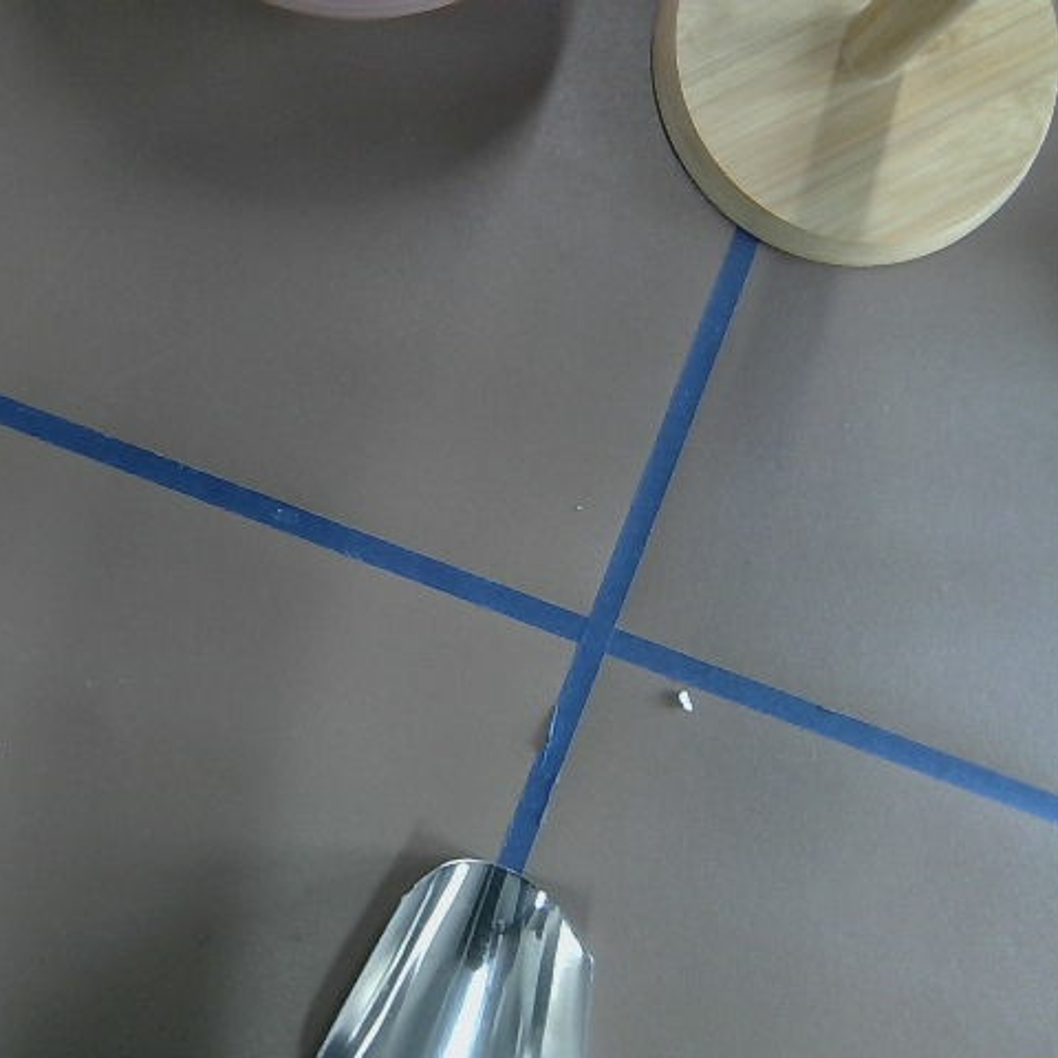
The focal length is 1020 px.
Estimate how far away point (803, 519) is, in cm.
37.4
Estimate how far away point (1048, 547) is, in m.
0.379
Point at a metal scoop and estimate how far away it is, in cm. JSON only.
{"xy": [474, 970], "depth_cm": 34.8}
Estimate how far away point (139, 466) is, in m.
0.361
